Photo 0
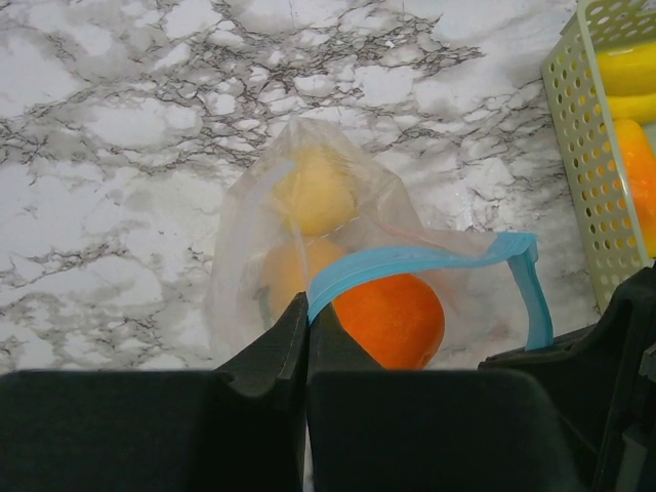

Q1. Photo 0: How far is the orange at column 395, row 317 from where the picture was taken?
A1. Its depth is about 24.3 cm.

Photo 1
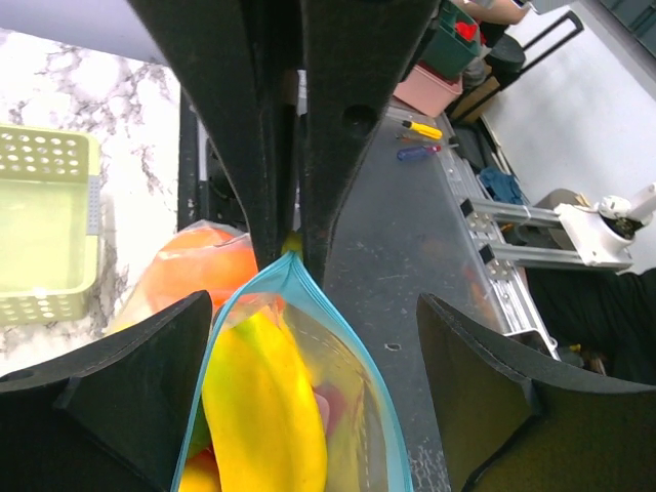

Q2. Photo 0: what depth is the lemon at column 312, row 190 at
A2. About 37.6 cm.

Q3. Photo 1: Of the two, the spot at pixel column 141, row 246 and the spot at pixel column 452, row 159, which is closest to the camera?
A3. Pretty sure it's the spot at pixel column 141, row 246.

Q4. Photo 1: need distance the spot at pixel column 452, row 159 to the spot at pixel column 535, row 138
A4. That's roughly 178.8 cm.

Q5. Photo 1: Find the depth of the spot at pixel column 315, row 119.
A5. Somewhere near 8.8 cm.

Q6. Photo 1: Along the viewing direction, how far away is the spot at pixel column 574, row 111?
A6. It's 214.5 cm away.

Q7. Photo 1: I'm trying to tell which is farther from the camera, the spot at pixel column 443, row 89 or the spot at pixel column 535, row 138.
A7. The spot at pixel column 535, row 138 sits farther back.

